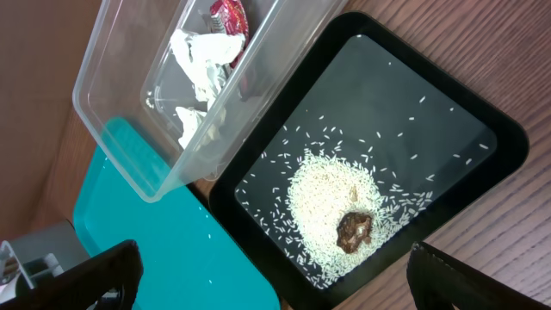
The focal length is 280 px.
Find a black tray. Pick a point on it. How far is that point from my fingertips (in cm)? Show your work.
Where the fingertips would meet: pixel (272, 256), depth ~ 9.5 cm
Black tray: pixel (500, 133), depth ~ 23.0 cm
Forward = object depth - fingertip depth = 23.0 - 9.5 = 13.5 cm
Right of the fingertips ~ 18.9 cm
Down from the fingertips ~ -5.2 cm
Total distance = sqrt(forward**2 + right**2 + down**2) = sqrt(13.5**2 + 18.9**2 + (-5.2)**2) = 23.8 cm
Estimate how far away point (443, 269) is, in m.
0.07
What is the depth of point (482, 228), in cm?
24.6
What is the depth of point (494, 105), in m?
0.23
